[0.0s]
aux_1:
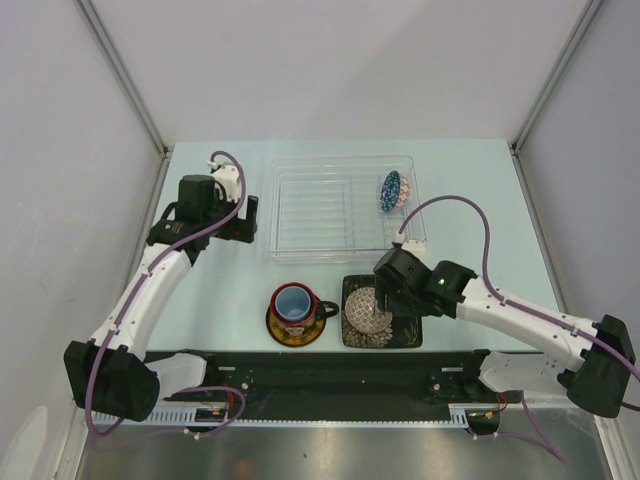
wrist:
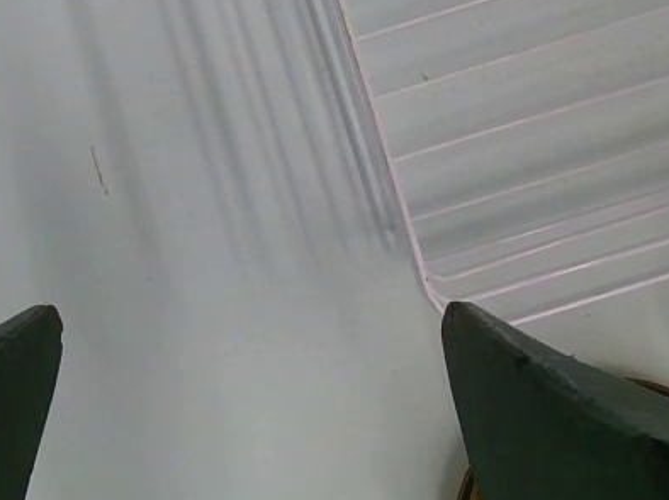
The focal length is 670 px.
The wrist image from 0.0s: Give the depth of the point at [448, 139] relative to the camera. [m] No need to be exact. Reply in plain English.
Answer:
The photo places the point at [448, 139] at a depth of 0.33m.
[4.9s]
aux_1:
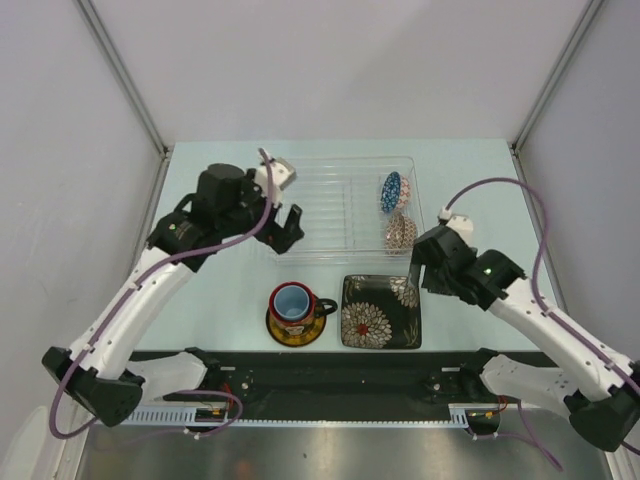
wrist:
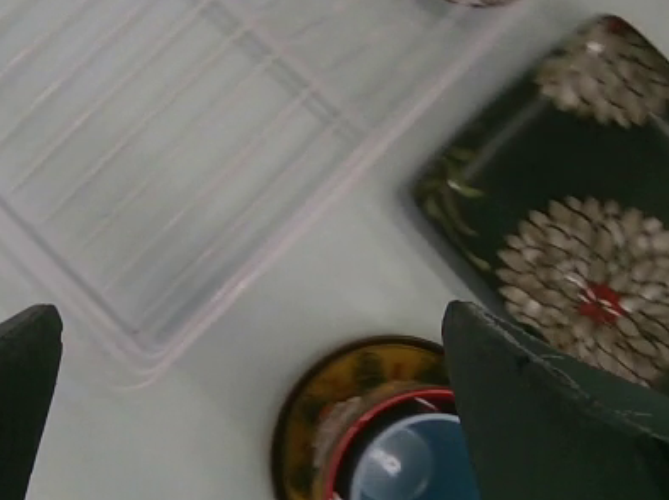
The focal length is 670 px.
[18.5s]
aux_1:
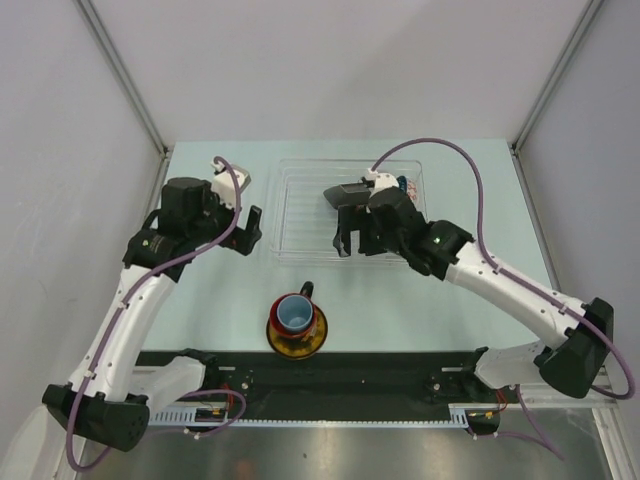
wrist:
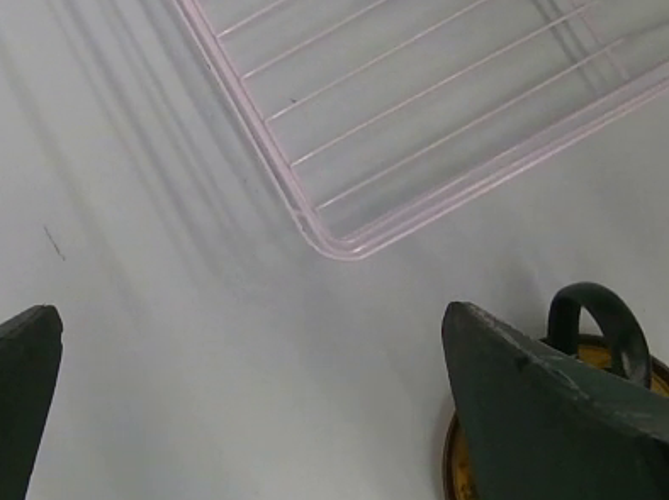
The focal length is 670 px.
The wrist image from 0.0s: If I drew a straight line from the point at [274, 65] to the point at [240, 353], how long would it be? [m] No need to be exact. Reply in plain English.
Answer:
The actual distance between the point at [274, 65] and the point at [240, 353] is close to 0.14m.
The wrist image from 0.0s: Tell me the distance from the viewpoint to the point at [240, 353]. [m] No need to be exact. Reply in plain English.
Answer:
The point at [240, 353] has a depth from the camera of 0.33m.
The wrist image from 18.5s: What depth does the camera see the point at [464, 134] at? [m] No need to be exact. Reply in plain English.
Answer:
The point at [464, 134] sits 0.41m from the camera.
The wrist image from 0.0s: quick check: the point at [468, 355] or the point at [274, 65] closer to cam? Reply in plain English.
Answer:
Of the point at [274, 65] and the point at [468, 355], the one nearer the lens is the point at [468, 355].
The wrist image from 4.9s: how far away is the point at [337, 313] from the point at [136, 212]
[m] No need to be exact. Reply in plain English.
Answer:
A straight line from the point at [136, 212] to the point at [337, 313] would be 0.14m long.
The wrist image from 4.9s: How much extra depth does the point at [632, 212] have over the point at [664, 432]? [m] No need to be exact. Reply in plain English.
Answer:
Relative to the point at [664, 432], the point at [632, 212] is further back by 0.37m.
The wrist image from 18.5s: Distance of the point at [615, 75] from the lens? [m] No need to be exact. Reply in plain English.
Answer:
The distance from the camera to the point at [615, 75] is 0.42m.
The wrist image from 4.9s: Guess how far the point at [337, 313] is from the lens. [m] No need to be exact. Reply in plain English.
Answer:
From the look of it, the point at [337, 313] is 0.43m from the camera.
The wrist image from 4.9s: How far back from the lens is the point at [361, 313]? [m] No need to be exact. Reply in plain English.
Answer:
The camera sees the point at [361, 313] at a depth of 0.43m.
